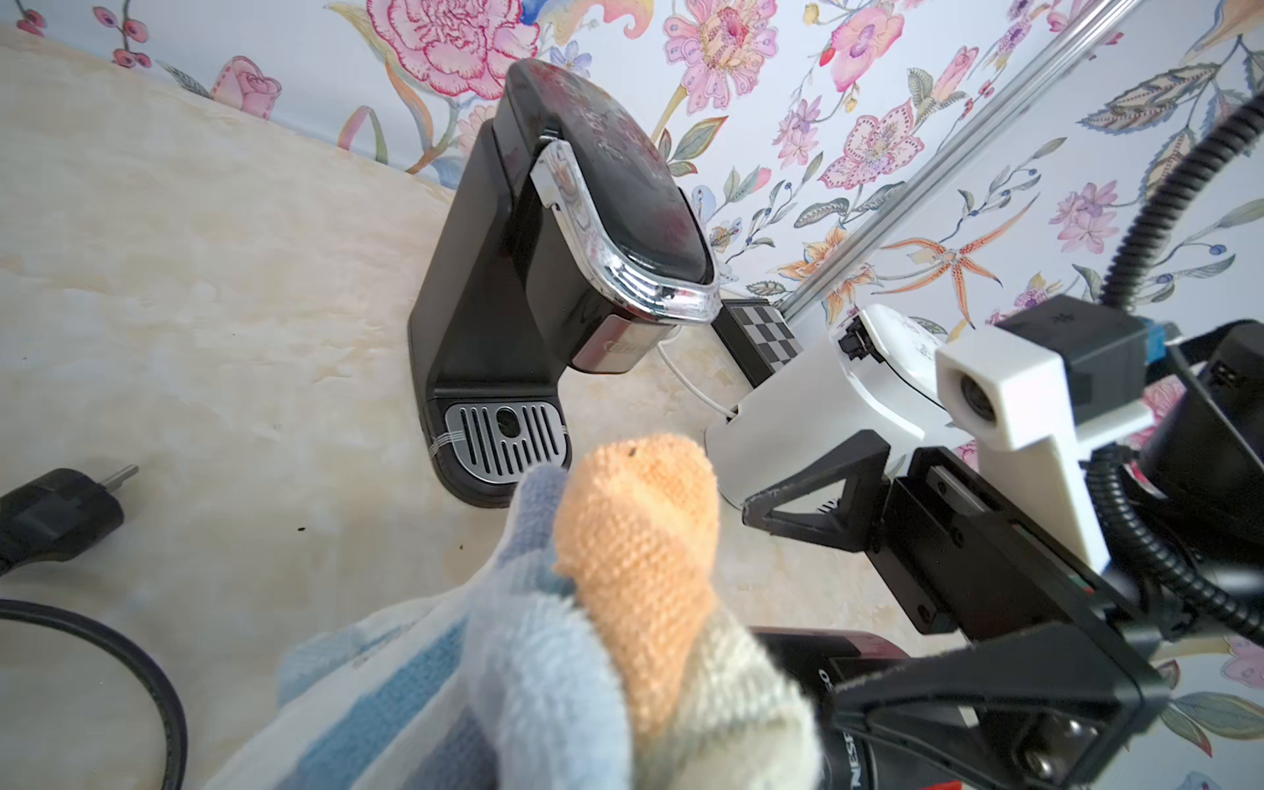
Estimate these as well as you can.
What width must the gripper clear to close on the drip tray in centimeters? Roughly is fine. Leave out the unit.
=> 7
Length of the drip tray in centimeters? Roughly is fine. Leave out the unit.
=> 11
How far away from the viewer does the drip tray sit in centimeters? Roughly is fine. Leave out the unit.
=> 36
